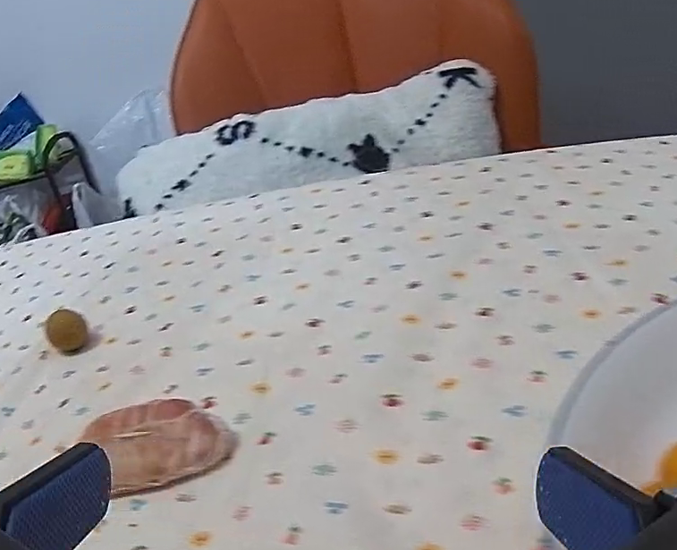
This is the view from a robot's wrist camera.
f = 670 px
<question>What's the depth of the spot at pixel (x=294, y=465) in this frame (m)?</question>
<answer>~0.262m</answer>
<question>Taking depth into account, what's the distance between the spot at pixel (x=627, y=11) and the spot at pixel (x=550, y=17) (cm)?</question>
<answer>~22.6cm</answer>
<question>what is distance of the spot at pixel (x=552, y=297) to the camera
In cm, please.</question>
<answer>~32.3cm</answer>
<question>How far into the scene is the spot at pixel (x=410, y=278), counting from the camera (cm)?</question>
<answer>~36.5cm</answer>
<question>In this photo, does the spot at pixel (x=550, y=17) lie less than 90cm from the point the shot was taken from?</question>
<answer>no</answer>
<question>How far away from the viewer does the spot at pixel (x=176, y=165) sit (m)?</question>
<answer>~0.789m</answer>
